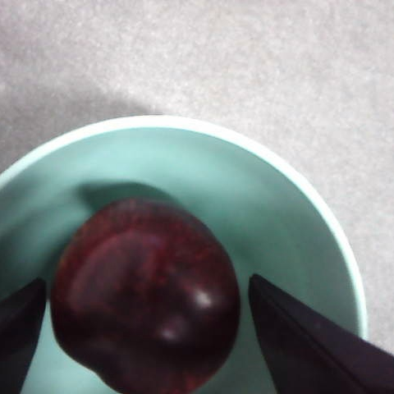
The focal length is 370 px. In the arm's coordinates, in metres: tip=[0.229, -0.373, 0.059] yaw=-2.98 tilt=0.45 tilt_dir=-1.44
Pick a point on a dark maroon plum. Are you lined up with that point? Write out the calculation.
Dark maroon plum: at (143, 299)
Spot straight below the gripper: (152, 286)
Error right in the image ≈ -0.003 m
Error up in the image ≈ 0.000 m
Image right, in the arm's axes = (cos(yaw), sin(yaw)) = (cos(-2.98), sin(-2.98)) = (-0.987, -0.161)
Image up, in the arm's axes = (-sin(yaw), cos(yaw)) = (0.161, -0.987)
Move = error right × image right + error up × image up = -0.003 × (-0.987, -0.161) + 0.000 × (0.161, -0.987) = (0.003, 0.000) m
Goal = tip + move = (0.229, -0.373) + (0.003, 0.000) = (0.232, -0.373) m
Length of the move = √(0.003² + 0.000²) = 0.003 m
Lined up (within 0.02 m)? 0.003 < 0.02, so yes
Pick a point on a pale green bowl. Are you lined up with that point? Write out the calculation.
Pale green bowl: at (151, 124)
Spot straight below the gripper: (152, 286)
Error right in the image ≈ 0.000 m
Error up in the image ≈ 0.049 m
Image right, in the arm's axes = (cos(yaw), sin(yaw)) = (cos(-2.98), sin(-2.98)) = (-0.987, -0.161)
Image up, in the arm's axes = (-sin(yaw), cos(yaw)) = (0.161, -0.987)
Move = error right × image right + error up × image up = 0.000 × (-0.987, -0.161) + 0.049 × (0.161, -0.987) = (0.008, -0.048) m
Goal = tip + move = (0.229, -0.373) + (0.008, -0.048) = (0.237, -0.421) m
Length of the move = √(0.008² + (-0.048)²) = 0.049 m
Lined up (within 0.02 m)? 0.049 ≥ 0.02, so no
